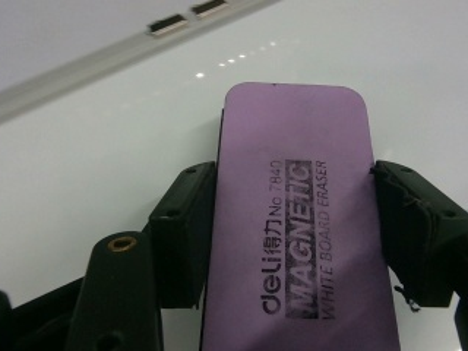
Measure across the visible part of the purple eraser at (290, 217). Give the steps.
True size: about 4.3 cm
Opposite edges: (215, 217), (378, 217)
Apparent size = 378 - 215 = 163 px
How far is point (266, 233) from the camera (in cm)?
8.2
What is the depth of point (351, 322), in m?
0.074
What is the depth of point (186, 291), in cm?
7.1
